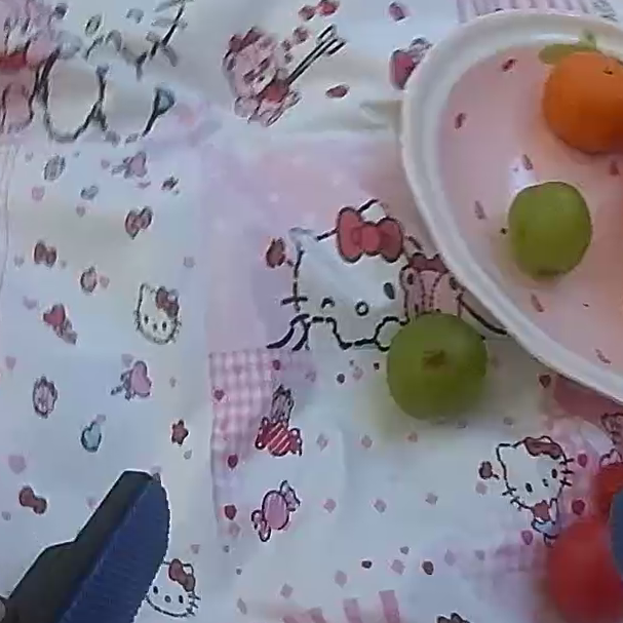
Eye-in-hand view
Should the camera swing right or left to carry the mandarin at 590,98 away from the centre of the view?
left

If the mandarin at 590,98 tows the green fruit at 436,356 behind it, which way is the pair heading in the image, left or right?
right

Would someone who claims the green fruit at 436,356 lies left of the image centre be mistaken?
yes

